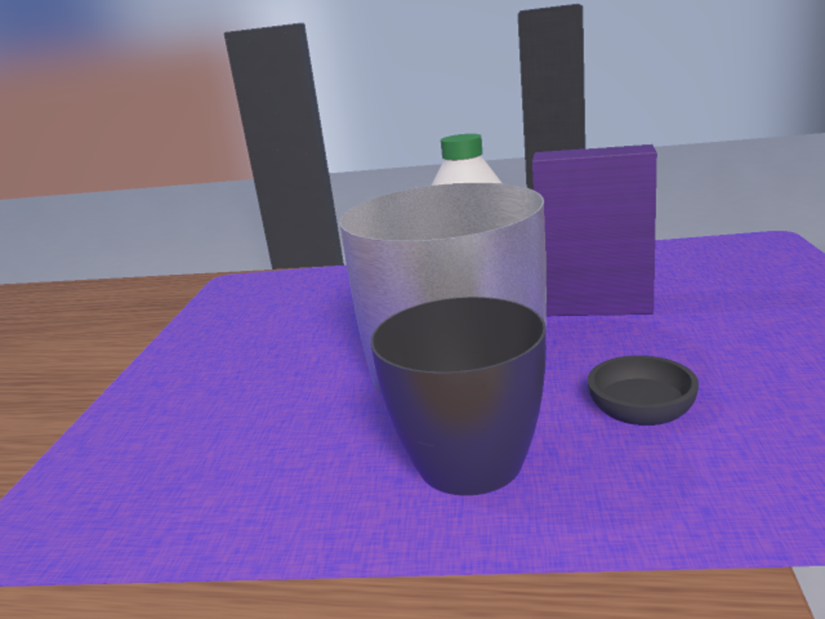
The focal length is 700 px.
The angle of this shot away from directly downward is 67 deg.
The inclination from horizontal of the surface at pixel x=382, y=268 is 90 deg.
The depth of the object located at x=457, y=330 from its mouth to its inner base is 7 centimetres.
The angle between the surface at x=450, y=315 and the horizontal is 88 deg.
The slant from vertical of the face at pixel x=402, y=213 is 0 deg.
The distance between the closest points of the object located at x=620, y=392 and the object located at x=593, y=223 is 9 centimetres.
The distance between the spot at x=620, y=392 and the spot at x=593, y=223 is 13 centimetres.
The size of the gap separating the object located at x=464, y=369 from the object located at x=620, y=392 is 5 centimetres.
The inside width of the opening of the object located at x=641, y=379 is 5 centimetres.
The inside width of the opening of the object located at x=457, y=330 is 8 centimetres.
